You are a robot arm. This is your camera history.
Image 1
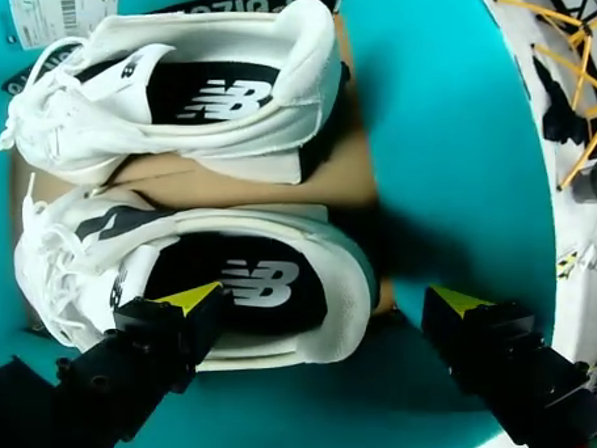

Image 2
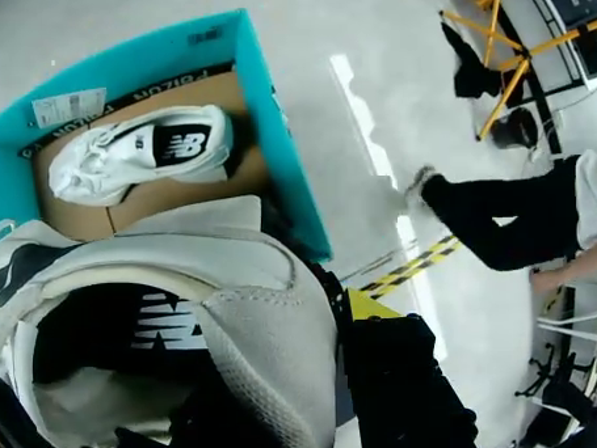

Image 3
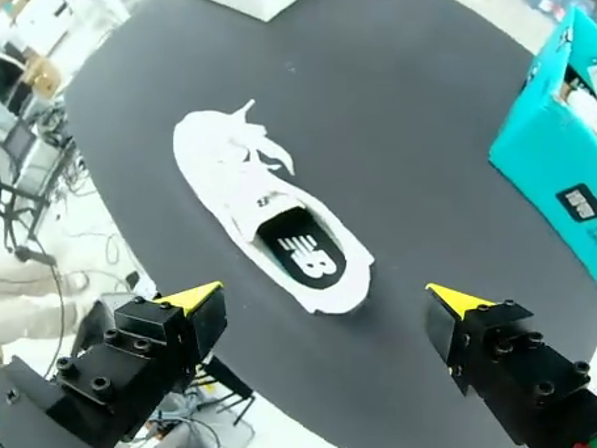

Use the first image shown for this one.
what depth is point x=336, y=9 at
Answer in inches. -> 7.6
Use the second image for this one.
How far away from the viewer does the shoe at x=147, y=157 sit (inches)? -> 10.5
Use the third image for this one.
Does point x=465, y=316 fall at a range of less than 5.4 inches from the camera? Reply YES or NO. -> YES.
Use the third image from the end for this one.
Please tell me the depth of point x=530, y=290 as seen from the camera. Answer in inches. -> 2.7
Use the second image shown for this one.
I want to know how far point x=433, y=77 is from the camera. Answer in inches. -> 52.7
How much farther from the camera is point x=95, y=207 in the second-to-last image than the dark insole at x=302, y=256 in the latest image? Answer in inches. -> 2.1
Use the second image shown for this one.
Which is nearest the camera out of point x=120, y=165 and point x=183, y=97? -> point x=120, y=165
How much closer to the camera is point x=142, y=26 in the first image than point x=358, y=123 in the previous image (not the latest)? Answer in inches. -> 44.8
